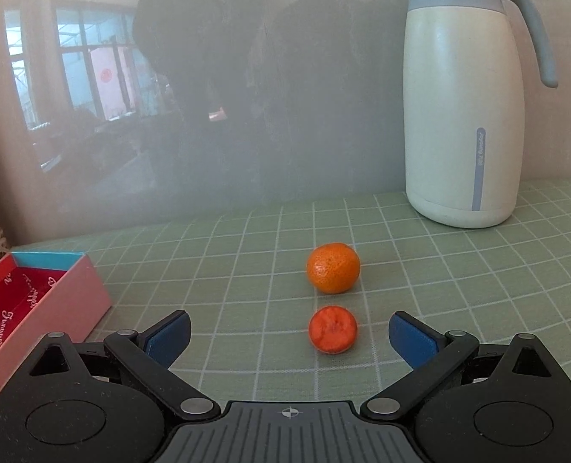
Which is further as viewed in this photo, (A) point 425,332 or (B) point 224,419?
(A) point 425,332

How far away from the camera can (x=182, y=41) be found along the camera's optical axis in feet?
1.107

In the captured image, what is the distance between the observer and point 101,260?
352mm

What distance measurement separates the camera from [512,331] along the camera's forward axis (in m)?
0.171

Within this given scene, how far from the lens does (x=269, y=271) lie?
0.935 feet

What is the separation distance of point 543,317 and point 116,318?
35.5 centimetres

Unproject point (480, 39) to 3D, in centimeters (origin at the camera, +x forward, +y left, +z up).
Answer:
(20.1, -16.9, 16.9)

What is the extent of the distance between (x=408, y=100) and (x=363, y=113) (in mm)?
91

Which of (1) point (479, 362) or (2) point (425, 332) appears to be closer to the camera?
(1) point (479, 362)

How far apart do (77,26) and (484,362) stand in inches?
22.10

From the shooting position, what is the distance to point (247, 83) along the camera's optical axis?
0.362 m

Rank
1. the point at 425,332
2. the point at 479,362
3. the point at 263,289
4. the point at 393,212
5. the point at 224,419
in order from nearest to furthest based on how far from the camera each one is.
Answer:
the point at 224,419, the point at 479,362, the point at 425,332, the point at 263,289, the point at 393,212

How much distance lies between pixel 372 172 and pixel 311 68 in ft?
0.509

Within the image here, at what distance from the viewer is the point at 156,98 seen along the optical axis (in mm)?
376

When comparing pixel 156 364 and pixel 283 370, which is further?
pixel 283 370

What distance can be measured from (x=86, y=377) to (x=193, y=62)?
389 mm

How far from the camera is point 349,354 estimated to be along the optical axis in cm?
19.2

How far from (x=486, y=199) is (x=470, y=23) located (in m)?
0.167

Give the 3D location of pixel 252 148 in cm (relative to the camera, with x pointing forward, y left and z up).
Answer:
(40.1, 4.3, 10.7)

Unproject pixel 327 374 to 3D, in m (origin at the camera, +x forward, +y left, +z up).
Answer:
(0.181, -0.026, -0.088)

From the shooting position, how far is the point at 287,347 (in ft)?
0.676

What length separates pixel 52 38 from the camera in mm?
326

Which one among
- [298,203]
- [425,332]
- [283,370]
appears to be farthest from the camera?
[298,203]
